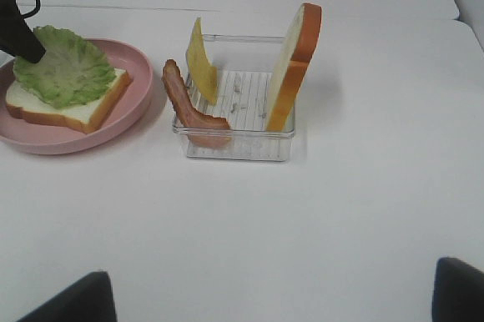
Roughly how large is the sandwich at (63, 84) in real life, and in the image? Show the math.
Actual size ≈ 12.5 cm
Edges: (38, 124), (90, 43)
Size in pixels = √((90 − 38)² + (124 − 43)²) = 96 px
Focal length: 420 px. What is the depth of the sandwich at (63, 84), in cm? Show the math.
Distance from the camera = focal length × actual size / size in pixels = 420 × 12.5 / 96 = 54.7 cm
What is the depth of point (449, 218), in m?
0.430
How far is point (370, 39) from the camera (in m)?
0.644
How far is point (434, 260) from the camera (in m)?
0.398
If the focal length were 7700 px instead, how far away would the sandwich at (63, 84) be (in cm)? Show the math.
Distance from the camera = focal length × actual size / size in pixels = 7700 × 12.5 / 96 = 1002.6 cm
